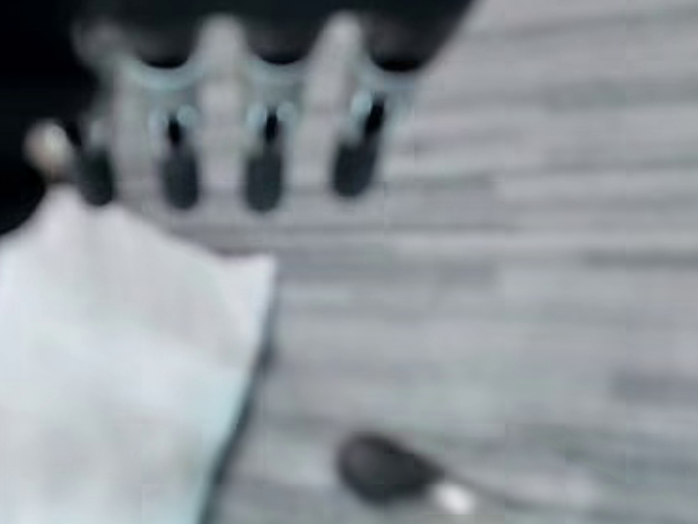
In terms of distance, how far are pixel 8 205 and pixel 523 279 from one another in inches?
21.46

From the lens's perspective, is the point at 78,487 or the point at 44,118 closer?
the point at 44,118

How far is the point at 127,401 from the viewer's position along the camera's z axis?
0.500 m

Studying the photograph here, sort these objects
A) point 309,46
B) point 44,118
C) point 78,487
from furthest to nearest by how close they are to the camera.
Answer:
point 78,487 > point 309,46 > point 44,118

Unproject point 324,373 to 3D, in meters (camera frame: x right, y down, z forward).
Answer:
(-0.024, 0.108, 0.576)

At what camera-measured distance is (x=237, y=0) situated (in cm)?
7.7

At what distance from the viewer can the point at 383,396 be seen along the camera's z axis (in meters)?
0.564

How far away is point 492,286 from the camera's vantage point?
57.7 cm

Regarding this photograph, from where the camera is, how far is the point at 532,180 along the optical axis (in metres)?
0.596

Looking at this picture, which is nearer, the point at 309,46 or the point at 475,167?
the point at 309,46

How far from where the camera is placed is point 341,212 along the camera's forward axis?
2.029ft

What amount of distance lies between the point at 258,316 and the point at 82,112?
527 millimetres

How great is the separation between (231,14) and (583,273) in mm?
537

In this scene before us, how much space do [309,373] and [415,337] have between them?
0.105 metres

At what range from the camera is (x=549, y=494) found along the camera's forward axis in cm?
53.3

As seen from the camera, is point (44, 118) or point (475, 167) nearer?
point (44, 118)

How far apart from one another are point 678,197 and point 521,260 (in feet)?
0.436

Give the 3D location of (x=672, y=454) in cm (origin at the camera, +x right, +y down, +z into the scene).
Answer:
(25.6, 15.7, 53.2)

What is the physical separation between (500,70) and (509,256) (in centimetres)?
18.6

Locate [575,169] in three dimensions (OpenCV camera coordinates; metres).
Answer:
(0.198, -0.081, 0.593)

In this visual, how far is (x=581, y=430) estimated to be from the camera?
542 millimetres

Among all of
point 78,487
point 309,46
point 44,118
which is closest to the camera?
point 44,118

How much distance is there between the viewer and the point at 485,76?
0.631 meters
